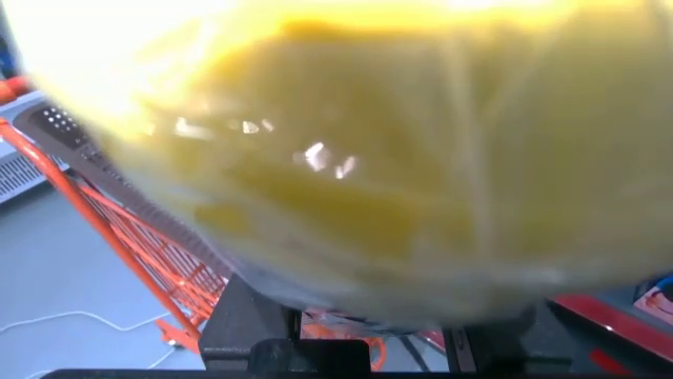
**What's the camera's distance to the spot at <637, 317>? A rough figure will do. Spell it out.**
fifty-four centimetres

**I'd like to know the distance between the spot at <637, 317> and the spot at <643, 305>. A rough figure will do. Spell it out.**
two centimetres

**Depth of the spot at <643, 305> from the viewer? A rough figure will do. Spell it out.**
fifty-four centimetres

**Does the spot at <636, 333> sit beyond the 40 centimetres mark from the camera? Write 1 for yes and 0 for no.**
1

